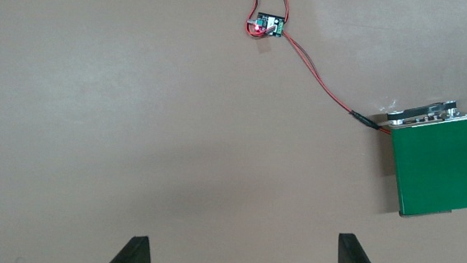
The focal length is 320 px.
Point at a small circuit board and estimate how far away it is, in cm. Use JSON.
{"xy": [266, 21], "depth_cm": 56.7}
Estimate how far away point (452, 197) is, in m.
0.521
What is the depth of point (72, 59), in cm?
61.3
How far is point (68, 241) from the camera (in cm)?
66.2
